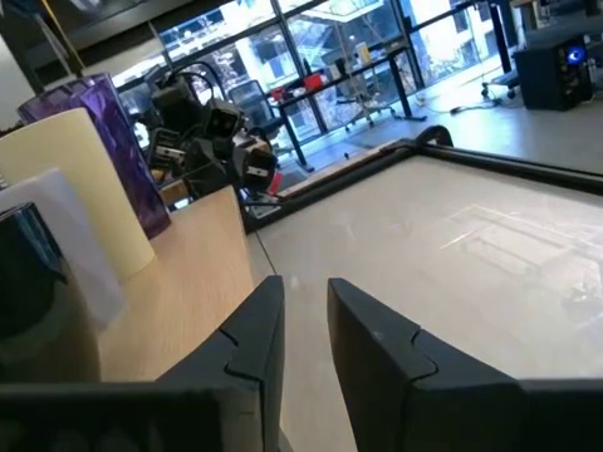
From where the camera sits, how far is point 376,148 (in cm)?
87.8

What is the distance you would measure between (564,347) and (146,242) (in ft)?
1.073

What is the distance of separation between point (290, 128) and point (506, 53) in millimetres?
2403

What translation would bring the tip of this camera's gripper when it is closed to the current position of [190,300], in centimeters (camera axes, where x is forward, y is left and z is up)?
(13.0, 7.0, -2.6)

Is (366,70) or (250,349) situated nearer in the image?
(250,349)

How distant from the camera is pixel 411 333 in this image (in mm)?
76

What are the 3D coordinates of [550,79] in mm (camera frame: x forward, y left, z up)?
(3376, -1994, 1174)

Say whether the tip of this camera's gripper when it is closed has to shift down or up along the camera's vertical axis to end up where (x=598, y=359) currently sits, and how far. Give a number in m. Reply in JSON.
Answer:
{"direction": "down", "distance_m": 0.069}

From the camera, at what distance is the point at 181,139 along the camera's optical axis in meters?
0.554

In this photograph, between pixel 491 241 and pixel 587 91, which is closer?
pixel 491 241

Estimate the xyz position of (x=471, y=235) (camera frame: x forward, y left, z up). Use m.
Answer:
(0.470, -0.190, -0.011)

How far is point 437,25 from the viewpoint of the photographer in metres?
4.567

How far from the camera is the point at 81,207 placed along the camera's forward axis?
0.873 feet

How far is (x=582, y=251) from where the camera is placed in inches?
14.83

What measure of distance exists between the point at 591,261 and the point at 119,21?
5229 mm

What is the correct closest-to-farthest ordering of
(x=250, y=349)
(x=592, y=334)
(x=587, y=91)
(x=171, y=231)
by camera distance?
1. (x=250, y=349)
2. (x=592, y=334)
3. (x=171, y=231)
4. (x=587, y=91)

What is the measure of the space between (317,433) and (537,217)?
0.328 metres

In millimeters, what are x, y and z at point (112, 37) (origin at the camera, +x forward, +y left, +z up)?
(4524, 2166, 2165)

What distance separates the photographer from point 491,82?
4370 mm

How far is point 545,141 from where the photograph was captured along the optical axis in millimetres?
2939

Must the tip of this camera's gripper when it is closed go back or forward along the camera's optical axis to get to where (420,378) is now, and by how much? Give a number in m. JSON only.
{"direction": "back", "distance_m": 0.048}

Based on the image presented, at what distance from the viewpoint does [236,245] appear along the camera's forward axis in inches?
11.64

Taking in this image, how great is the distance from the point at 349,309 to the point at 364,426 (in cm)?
2.3

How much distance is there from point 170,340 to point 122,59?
5230mm

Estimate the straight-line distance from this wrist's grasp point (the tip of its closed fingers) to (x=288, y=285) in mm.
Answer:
417

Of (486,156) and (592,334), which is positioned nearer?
(592,334)

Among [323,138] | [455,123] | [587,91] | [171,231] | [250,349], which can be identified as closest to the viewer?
[250,349]
